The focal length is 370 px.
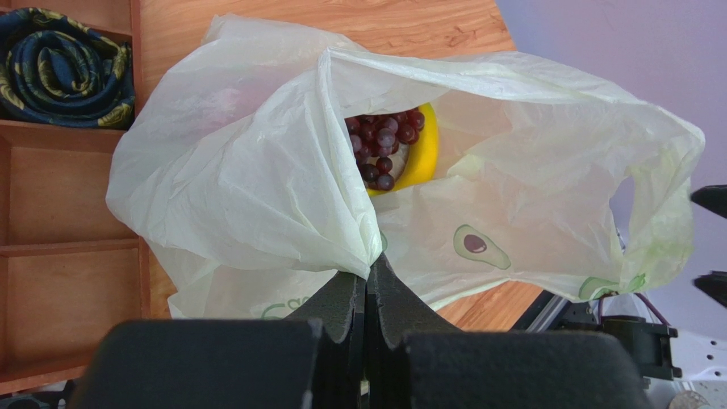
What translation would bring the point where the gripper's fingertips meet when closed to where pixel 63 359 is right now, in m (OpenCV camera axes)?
(-0.225, 0.094, 0.121)

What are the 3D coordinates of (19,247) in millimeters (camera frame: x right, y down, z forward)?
(-239, 27, 250)

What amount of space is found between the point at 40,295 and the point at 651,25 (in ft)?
2.760

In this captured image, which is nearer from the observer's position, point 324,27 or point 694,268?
point 324,27

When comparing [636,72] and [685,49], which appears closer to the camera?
[685,49]

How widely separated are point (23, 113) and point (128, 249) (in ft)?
0.390

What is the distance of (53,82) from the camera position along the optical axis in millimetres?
264

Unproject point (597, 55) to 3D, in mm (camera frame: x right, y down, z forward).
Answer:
(409, -273, 652)

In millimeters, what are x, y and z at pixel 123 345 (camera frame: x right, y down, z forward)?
(-22, 12, 33)

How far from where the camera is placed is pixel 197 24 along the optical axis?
1.225 ft

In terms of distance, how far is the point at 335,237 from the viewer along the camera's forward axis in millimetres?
120

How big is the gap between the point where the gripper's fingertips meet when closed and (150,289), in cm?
24.9

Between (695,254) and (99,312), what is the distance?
2.910 ft

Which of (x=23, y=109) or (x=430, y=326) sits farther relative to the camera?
(x=23, y=109)

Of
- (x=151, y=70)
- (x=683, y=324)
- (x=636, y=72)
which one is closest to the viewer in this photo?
(x=151, y=70)

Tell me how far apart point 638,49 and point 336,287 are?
2.425 ft

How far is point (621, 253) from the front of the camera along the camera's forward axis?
22.7 cm

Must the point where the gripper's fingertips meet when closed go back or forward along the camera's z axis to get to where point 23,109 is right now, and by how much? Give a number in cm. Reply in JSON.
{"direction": "forward", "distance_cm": 8.8}

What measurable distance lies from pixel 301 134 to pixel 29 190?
277 millimetres

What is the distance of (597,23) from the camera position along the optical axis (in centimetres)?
63.2

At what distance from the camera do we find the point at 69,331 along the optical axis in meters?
0.275

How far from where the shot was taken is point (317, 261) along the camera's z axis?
0.124 metres

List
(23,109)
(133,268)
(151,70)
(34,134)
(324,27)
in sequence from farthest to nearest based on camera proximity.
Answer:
(324,27), (151,70), (133,268), (34,134), (23,109)

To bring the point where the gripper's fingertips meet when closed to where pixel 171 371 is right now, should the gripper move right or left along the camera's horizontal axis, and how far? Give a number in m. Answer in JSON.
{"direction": "left", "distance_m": 0.016}

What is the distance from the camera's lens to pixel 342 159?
0.127 m

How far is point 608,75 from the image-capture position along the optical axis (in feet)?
2.141

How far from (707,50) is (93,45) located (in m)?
0.776
